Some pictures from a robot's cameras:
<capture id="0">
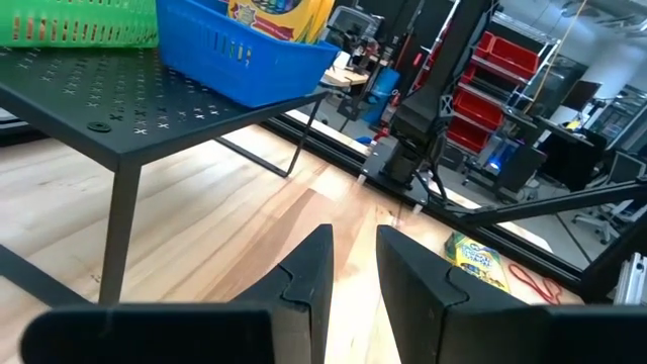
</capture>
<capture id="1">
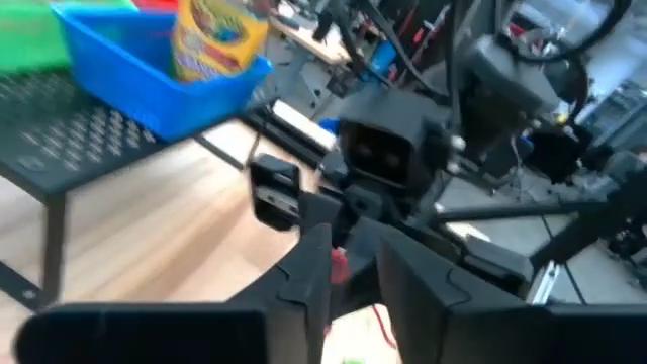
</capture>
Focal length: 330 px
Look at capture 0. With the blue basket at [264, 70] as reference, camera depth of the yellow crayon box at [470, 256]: farther.
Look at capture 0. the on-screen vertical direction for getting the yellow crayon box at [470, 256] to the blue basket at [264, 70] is up
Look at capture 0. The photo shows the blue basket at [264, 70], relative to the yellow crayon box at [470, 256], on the left.
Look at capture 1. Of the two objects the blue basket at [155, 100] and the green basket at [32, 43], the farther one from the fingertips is the green basket.
